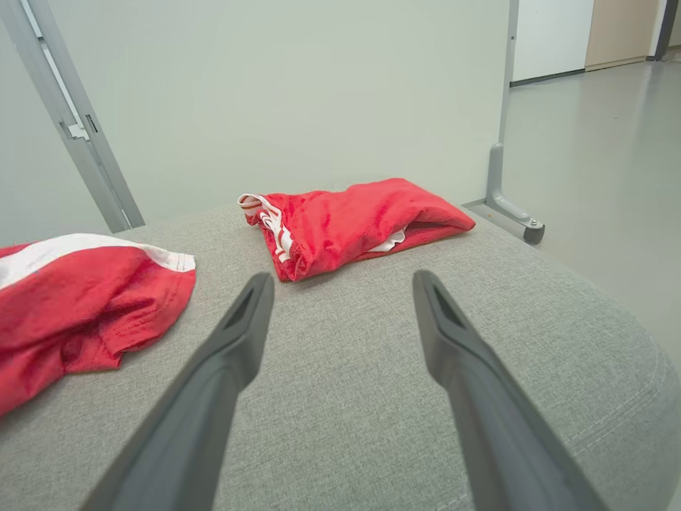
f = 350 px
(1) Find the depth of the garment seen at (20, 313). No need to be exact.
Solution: approximately 23cm
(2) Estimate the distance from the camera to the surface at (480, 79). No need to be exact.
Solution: approximately 89cm
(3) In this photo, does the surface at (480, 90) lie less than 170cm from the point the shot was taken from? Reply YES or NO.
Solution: YES
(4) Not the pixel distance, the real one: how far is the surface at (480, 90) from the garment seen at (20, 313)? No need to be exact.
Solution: approximately 101cm
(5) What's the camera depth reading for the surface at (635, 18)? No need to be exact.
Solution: approximately 325cm
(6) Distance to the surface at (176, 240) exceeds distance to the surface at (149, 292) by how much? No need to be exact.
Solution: approximately 13cm
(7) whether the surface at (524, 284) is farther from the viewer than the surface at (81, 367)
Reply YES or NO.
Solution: YES
